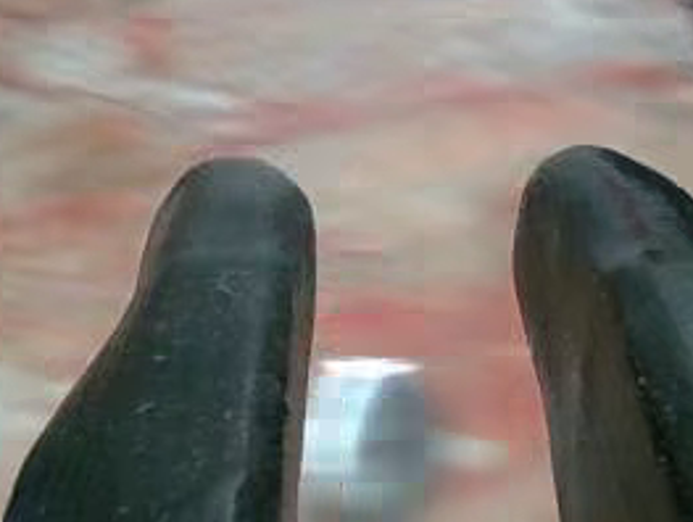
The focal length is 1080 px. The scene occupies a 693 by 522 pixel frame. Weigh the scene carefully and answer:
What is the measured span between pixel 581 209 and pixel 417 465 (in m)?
0.223

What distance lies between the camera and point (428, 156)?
51.2cm

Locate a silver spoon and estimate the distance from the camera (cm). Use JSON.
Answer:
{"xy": [362, 433], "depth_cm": 30.6}

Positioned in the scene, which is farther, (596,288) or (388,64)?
(388,64)

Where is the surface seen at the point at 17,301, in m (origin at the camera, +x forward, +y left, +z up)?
(0.416, 0.127, -0.015)

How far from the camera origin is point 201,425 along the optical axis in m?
0.062

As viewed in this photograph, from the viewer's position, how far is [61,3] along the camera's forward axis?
2.909 feet

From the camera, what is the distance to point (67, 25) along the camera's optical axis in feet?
2.722

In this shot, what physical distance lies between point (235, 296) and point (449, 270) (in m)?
0.341

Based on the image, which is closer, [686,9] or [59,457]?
[59,457]

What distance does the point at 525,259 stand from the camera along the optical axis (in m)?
0.109

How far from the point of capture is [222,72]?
663 mm

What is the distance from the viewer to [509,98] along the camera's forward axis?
576 millimetres

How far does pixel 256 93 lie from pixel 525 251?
52.2 centimetres

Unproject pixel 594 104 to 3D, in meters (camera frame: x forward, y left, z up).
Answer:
(0.557, -0.130, 0.083)

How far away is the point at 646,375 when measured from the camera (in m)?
0.068

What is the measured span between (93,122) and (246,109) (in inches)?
3.38
